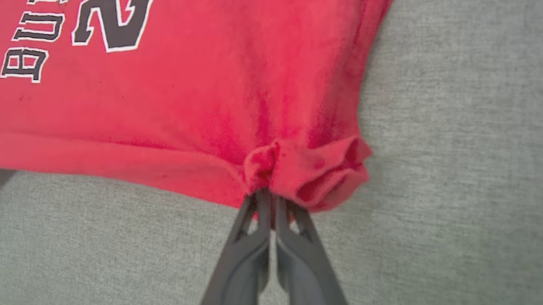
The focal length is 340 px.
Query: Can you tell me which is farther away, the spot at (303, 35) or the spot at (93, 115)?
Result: The spot at (93, 115) is the farther one.
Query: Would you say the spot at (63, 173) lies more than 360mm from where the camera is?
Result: no
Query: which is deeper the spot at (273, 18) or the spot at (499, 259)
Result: Looks like the spot at (273, 18).
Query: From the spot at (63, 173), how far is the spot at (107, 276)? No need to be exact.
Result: 71mm
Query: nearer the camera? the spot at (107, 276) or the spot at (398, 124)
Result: the spot at (398, 124)
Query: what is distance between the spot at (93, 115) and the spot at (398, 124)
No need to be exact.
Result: roughly 175mm
